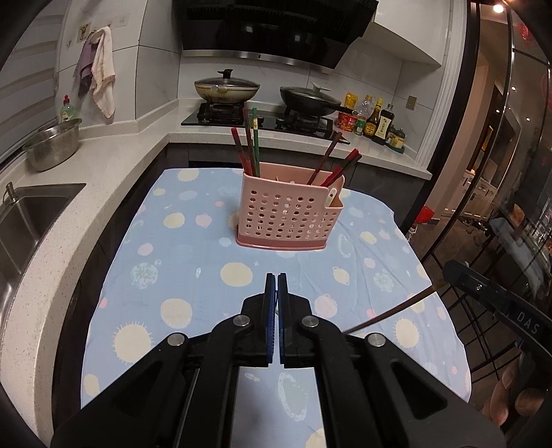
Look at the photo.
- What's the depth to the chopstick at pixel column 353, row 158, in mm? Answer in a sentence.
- In camera coordinates, the chopstick at pixel column 353, row 158 has a depth of 295 millimetres.
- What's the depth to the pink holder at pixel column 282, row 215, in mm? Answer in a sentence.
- In camera coordinates, the pink holder at pixel column 282, row 215 has a depth of 356 millimetres.
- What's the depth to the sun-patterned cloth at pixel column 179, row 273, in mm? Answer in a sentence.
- In camera coordinates, the sun-patterned cloth at pixel column 179, row 273 has a depth of 315 millimetres.
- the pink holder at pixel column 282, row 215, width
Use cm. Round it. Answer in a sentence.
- The estimated width of the pink holder at pixel column 282, row 215 is 18 centimetres.
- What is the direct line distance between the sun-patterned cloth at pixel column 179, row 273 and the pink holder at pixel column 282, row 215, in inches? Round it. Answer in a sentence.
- The sun-patterned cloth at pixel column 179, row 273 and the pink holder at pixel column 282, row 215 sit about 8 inches from each other.
